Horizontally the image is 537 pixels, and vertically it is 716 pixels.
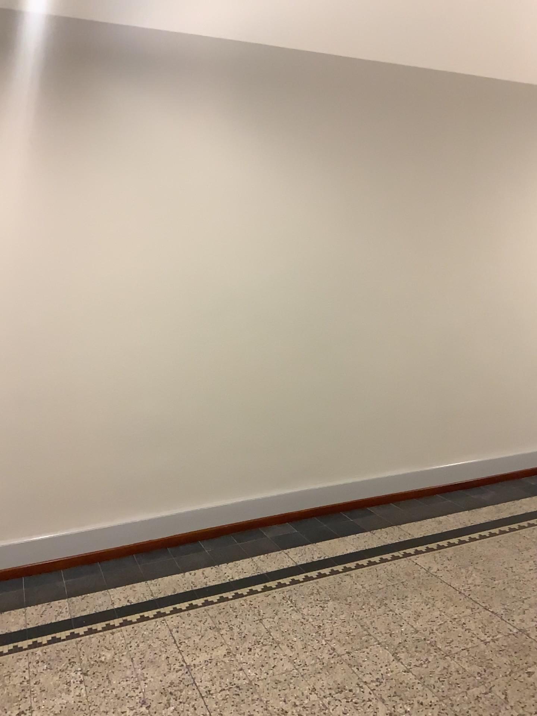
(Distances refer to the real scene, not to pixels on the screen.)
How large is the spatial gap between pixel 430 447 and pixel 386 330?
3.17 feet

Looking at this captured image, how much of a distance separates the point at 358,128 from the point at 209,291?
1.49m

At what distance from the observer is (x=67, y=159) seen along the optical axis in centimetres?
324

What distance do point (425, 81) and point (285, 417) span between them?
250 cm

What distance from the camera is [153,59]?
133 inches

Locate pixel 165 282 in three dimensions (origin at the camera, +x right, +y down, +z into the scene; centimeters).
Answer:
(-60, -40, 352)

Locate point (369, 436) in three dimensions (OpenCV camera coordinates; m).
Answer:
(0.71, 0.60, 4.18)

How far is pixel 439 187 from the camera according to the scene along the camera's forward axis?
4.24m

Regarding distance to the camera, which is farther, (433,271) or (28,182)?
(433,271)

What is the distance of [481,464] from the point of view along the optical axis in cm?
455

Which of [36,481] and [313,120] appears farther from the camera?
[313,120]

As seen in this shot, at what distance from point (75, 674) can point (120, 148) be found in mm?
2617

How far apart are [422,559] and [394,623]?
69 centimetres

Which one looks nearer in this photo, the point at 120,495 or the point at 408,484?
the point at 120,495

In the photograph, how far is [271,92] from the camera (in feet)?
12.1

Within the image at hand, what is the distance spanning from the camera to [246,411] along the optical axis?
381 centimetres

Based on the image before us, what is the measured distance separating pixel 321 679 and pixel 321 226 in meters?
2.62

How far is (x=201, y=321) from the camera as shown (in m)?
3.63

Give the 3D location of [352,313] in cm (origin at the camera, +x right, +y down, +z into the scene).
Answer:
(58, -25, 404)

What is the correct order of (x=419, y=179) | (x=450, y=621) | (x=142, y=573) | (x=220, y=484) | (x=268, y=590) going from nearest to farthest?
(x=450, y=621) → (x=268, y=590) → (x=142, y=573) → (x=220, y=484) → (x=419, y=179)

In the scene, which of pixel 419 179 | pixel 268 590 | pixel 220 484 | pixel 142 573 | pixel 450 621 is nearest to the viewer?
pixel 450 621

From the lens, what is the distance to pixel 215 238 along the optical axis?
3623mm

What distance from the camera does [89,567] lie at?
331 centimetres
